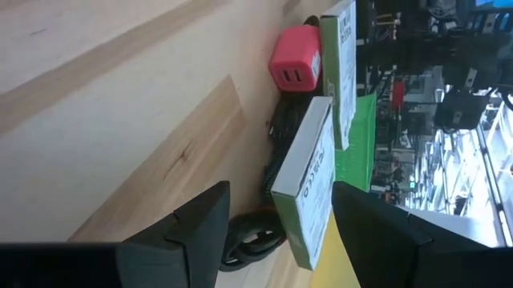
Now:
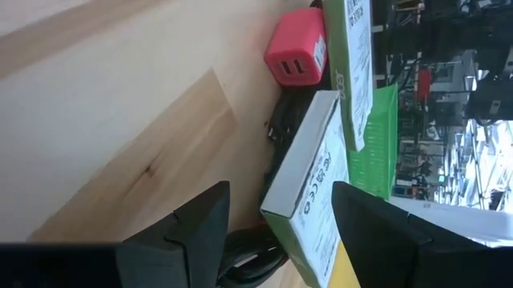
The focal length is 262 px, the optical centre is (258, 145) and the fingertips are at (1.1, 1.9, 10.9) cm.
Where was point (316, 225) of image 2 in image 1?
[311, 209]
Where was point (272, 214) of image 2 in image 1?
[280, 194]
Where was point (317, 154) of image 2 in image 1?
[315, 148]
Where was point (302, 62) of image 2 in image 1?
[301, 72]
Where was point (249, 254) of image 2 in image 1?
[254, 232]
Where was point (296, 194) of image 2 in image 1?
[300, 178]
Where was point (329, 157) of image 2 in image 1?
[323, 152]
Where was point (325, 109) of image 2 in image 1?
[321, 111]
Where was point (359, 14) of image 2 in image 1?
[348, 33]
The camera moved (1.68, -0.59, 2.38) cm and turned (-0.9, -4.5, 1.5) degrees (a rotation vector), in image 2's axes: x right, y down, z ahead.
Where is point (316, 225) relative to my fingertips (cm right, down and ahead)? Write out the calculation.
Match in image 1: (311, 209)
Lens distortion: small
Corrected for the turn = (311, 209) rotated by (0.9, 4.5, -1.5) degrees = (334, 204)
Disparity in y = 204 − 225 = -21 px
Pixels from centre = 204 − 145 = 59 px
Depth = (focal length × move down − pixels from centre × move ahead) ÷ disparity = (262 × (-0.59) − 59 × 2.38) ÷ (-21) = (-154.58 − 140.42) ÷ (-21) = -295 ÷ (-21) = 14.0 cm
Right of the camera = (x − centre x) × depth ÷ focal length = (316 − 258) × 14.0 ÷ 262 = 3.1 cm
Down from the camera = (y − centre y) × depth ÷ focal length = (225 − 145) × 14.0 ÷ 262 = 4.3 cm
From the fingertips = (right, down, depth) − fingertips = (3.1, 4.3, 14.0) − (1.1, 1.9, 10.9) = (2.0, 2.4, 3.1) cm
Would the fingertips close on that exact spot? no
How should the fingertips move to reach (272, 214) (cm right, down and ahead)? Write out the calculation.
Match in image 1: (280, 194)
Lens distortion: small
Corrected for the turn = (280, 194) rotated by (0.9, 4.5, -1.5) degrees = (302, 189)
Disparity in x = 302 − 272 = 30 px
Pixels from centre = 302 − 258 = 44 px
Depth = (focal length × move right − pixels from centre × move ahead) ÷ disparity = (262 × 1.68 − 44 × 2.38) ÷ 30 = (440.16 − 104.72) ÷ 30 = 335.44 ÷ 30 = 11.2 cm
Right of the camera = (x − centre x) × depth ÷ focal length = (272 − 258) × 11.2 ÷ 262 = 0.6 cm
Down from the camera = (y − centre y) × depth ÷ focal length = (214 − 145) × 11.2 ÷ 262 = 2.9 cm
From the fingertips = (right, down, depth) − fingertips = (0.6, 2.9, 11.2) − (1.1, 1.9, 10.9) = (-0.5, 1.0, 0.3) cm
Would the fingertips close on that exact spot? maybe
